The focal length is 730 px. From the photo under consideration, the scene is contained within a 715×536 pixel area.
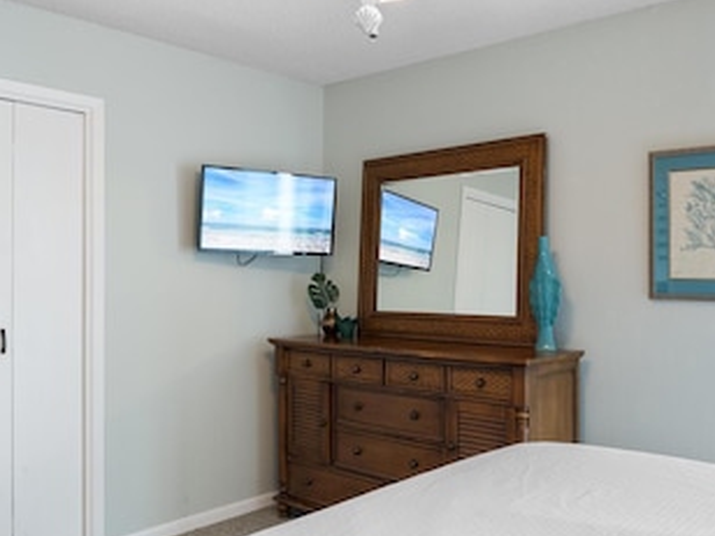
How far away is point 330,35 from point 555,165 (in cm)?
124

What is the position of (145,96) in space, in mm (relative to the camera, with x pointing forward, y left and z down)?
(3785, 1001, -817)

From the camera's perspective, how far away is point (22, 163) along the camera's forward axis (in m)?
3.38

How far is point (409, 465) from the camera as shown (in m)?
3.32

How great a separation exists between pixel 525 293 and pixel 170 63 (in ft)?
6.90

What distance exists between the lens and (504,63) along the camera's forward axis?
358cm

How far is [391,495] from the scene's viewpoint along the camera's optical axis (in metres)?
1.75

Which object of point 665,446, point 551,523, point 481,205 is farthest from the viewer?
point 481,205

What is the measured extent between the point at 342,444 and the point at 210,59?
2115 mm

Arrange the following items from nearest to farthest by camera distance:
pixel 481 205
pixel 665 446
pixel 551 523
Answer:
pixel 551 523
pixel 665 446
pixel 481 205

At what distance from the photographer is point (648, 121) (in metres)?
3.03

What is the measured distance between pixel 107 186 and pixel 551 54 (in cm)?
215

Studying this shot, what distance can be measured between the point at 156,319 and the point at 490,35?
84.0 inches

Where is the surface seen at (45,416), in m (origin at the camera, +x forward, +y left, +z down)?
(3.42, 1.36, 0.67)

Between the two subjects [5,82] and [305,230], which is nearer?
[5,82]

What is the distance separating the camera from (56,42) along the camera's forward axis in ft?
11.5

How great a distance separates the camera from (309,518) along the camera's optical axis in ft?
5.21

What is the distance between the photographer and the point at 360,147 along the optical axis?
4304mm

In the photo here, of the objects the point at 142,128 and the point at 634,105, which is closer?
the point at 634,105

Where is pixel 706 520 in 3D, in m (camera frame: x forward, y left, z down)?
(1.47, -0.76, 0.55)

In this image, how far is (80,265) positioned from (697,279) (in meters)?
2.73

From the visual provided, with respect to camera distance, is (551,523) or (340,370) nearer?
(551,523)

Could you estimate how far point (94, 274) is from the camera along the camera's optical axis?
355 centimetres
